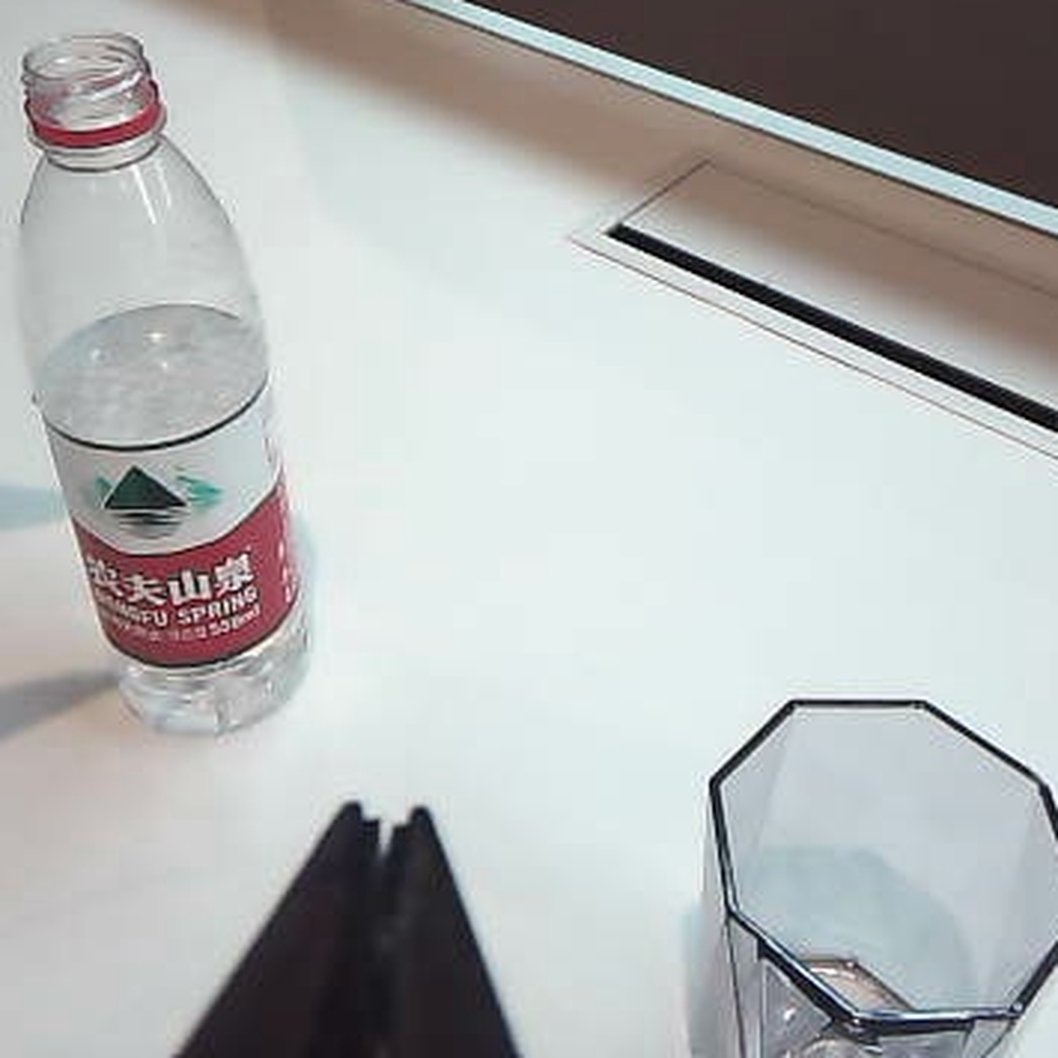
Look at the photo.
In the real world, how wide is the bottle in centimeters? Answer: 5.9 cm, roughly.
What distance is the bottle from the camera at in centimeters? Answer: I'd say 33.9 cm.
